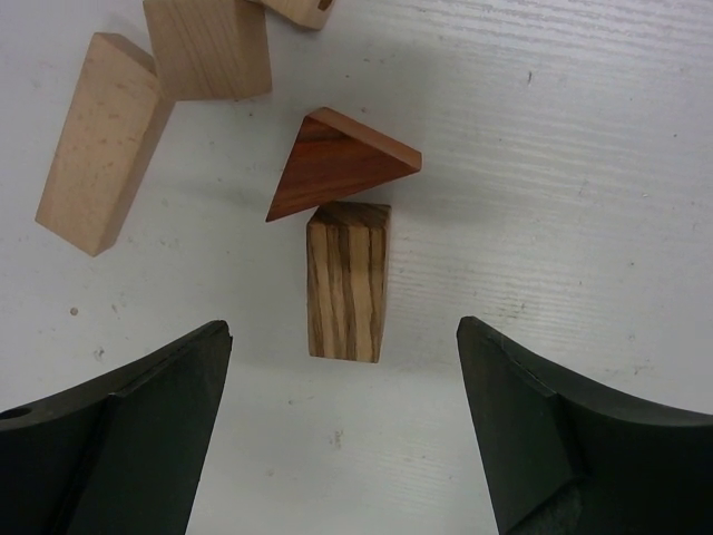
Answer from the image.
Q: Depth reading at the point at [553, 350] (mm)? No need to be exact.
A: ~201 millimeters
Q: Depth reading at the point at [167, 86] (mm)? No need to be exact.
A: ~144 millimeters
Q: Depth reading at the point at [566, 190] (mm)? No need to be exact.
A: ~169 millimeters
